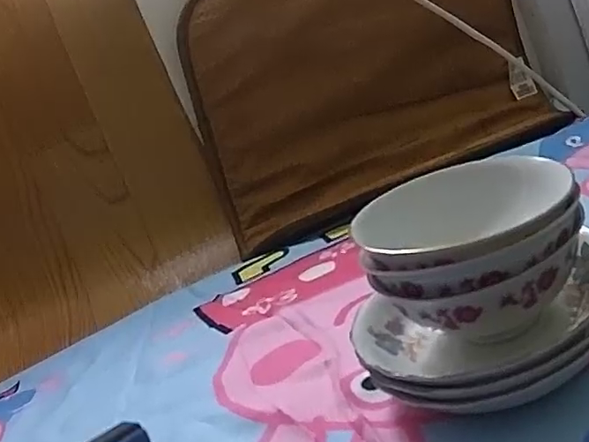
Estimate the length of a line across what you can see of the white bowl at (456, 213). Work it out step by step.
Physical size: about 8.9 cm
Edges: (357, 244), (573, 178)
Apparent size = sqrt((573 - 357)^2 + (244 - 178)^2) = 226 px
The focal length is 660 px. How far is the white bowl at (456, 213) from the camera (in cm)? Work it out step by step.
Depth = focal length * physical size / apparent size = 660 * 8.9 / 226 = 26.0 cm
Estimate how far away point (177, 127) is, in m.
0.673
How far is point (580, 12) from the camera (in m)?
0.705
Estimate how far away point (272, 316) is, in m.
0.435
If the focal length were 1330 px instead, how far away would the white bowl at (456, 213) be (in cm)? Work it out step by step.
Depth = focal length * physical size / apparent size = 1330 * 8.9 / 226 = 52.4 cm
